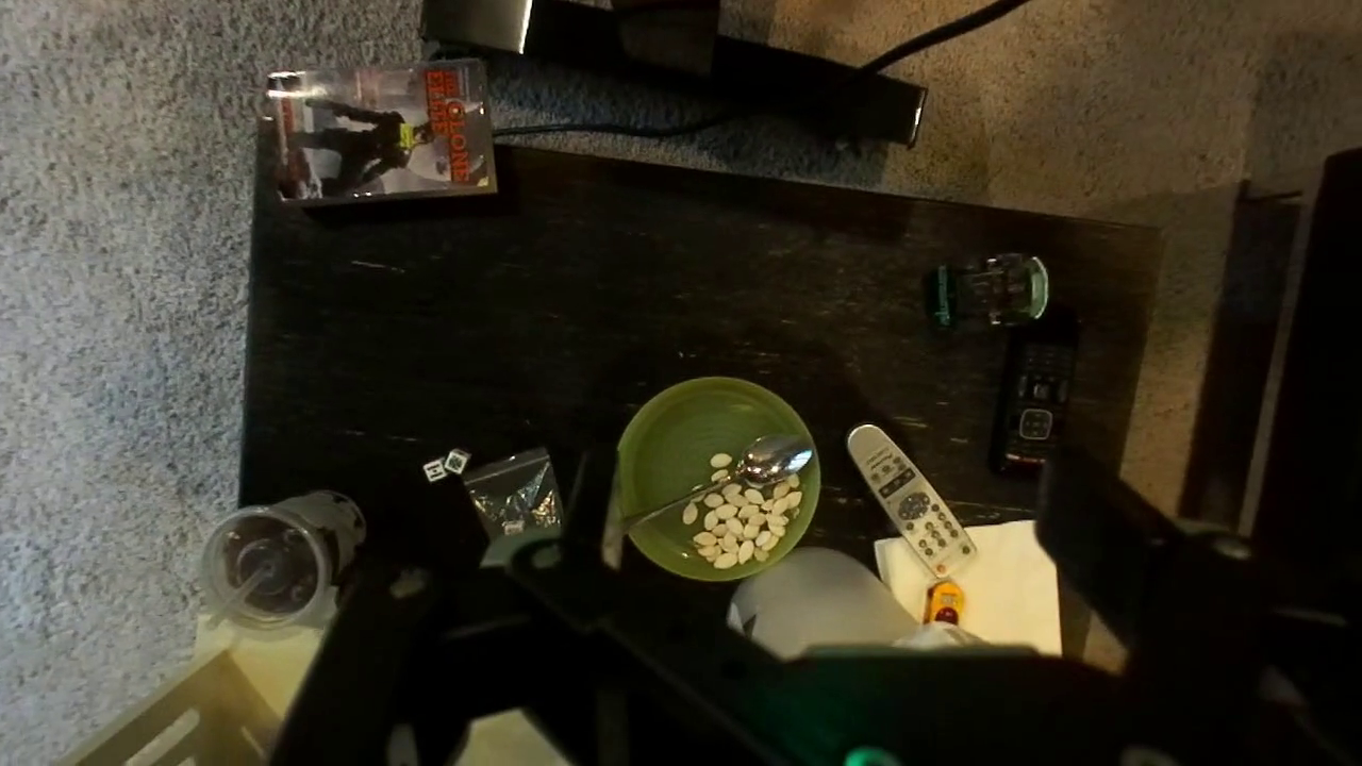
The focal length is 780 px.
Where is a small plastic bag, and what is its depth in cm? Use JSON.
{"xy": [513, 485], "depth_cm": 70.4}
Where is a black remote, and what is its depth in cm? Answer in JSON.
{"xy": [1043, 342], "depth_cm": 67.9}
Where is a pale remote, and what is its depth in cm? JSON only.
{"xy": [933, 533], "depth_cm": 70.0}
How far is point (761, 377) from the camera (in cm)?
70.2
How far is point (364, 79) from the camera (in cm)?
64.1
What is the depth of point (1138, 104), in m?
1.04
